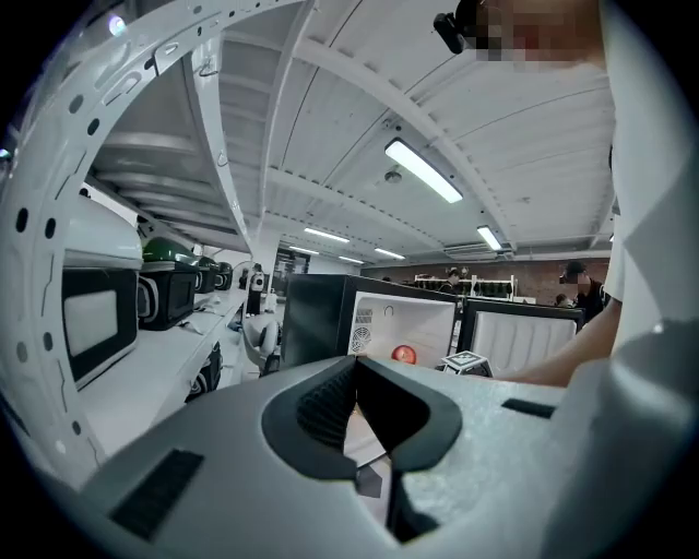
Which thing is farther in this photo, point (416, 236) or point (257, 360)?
point (416, 236)

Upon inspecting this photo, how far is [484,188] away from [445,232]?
1.876m

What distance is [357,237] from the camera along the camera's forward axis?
15.568ft

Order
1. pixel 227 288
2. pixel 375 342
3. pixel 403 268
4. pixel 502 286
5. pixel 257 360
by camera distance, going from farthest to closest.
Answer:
pixel 403 268 > pixel 502 286 > pixel 227 288 > pixel 257 360 > pixel 375 342

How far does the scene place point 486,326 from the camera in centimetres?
37.7

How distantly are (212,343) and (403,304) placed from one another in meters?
0.644

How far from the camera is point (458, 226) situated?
3144 millimetres

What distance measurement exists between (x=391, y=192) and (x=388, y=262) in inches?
110.75

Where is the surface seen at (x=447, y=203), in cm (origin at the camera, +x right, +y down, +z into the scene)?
(163.7, -126.1, 246.0)

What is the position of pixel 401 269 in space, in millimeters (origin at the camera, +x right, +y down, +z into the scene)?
(1551, -245, 5015)

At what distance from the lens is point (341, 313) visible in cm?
22.6

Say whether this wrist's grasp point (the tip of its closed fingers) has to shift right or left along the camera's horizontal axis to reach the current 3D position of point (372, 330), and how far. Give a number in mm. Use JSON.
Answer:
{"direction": "right", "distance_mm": 63}

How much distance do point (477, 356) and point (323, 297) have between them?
30.2 centimetres

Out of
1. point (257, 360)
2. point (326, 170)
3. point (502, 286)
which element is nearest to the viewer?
point (257, 360)

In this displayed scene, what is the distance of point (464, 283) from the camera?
12.979 feet

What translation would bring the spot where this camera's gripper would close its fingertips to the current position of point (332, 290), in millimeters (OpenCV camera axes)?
(-38, -32, 143)

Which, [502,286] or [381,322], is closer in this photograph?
[381,322]

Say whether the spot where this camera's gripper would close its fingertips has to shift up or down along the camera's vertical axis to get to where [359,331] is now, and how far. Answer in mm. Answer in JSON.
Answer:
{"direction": "down", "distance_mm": 118}

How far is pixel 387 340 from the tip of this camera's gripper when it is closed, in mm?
499

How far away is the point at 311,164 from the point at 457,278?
4301mm

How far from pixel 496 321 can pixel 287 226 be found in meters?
4.772

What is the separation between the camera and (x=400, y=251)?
4.624 metres

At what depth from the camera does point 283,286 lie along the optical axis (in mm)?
4986

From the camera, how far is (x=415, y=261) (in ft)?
15.846

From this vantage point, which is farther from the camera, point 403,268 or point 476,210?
point 403,268

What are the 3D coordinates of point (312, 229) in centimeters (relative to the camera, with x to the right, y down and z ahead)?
(-93.1, -113.5, 381.5)

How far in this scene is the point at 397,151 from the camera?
128.0 cm
